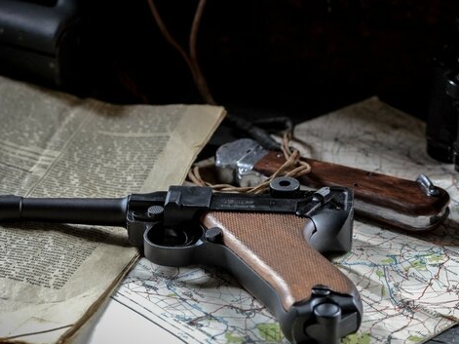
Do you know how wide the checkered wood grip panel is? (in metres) roughly 0.042 m
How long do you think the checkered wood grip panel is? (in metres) Probably 0.097 m.
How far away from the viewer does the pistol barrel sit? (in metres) 0.925 m from the camera.
